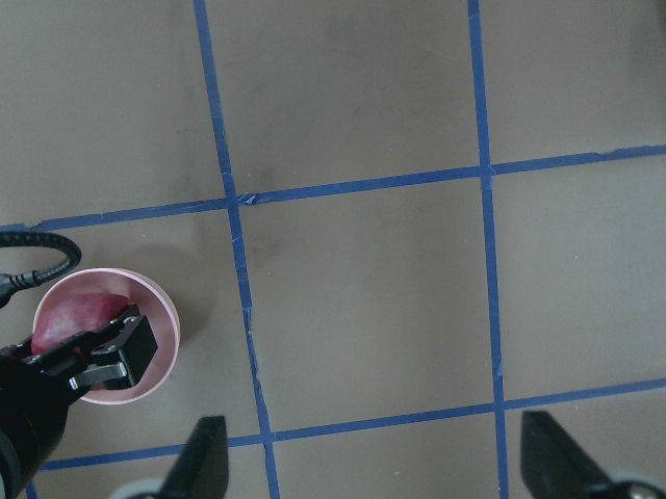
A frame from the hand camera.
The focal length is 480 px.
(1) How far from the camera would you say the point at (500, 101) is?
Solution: About 0.438 metres
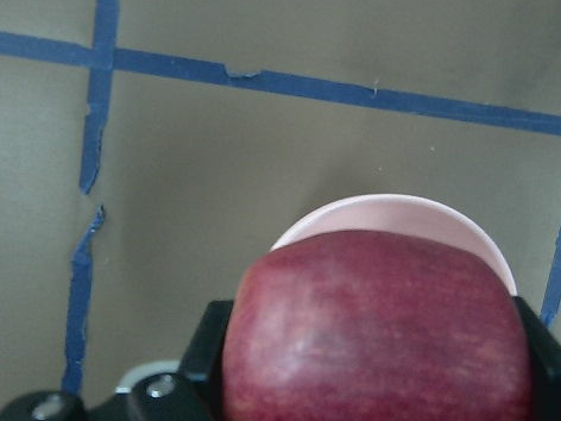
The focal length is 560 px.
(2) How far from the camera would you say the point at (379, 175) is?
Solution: About 0.274 metres
